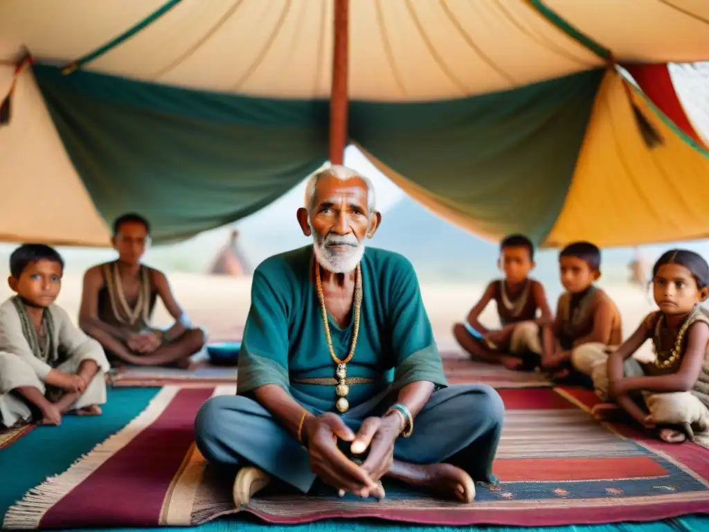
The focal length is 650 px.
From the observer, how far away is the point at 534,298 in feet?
15.8

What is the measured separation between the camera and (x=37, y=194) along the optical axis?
5230mm

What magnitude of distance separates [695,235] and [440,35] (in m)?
2.41

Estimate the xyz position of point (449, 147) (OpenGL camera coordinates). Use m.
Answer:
(0.80, 1.00, -5.46)

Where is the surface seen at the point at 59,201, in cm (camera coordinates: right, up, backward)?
(-246, 54, -539)

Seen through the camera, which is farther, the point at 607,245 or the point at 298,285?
the point at 607,245

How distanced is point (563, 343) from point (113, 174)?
378 cm

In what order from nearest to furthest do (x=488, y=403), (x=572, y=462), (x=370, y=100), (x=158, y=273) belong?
1. (x=488, y=403)
2. (x=572, y=462)
3. (x=158, y=273)
4. (x=370, y=100)

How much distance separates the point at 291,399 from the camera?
2.05m

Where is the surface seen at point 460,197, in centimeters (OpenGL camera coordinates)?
(93, 60, -565)

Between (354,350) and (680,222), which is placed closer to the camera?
(354,350)

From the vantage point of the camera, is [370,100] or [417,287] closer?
[417,287]

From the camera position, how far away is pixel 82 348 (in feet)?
10.4

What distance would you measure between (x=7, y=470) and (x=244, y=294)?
936 cm

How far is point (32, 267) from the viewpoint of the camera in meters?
2.99

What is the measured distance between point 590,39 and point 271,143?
8.67 ft

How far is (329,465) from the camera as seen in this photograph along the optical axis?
1827 millimetres

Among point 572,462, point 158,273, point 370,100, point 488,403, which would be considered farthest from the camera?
point 370,100

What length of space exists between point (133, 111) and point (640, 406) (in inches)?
169

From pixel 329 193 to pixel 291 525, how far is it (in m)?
1.05

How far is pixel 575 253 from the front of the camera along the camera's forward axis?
13.3 feet

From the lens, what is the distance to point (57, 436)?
2725mm

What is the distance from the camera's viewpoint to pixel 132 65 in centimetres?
489
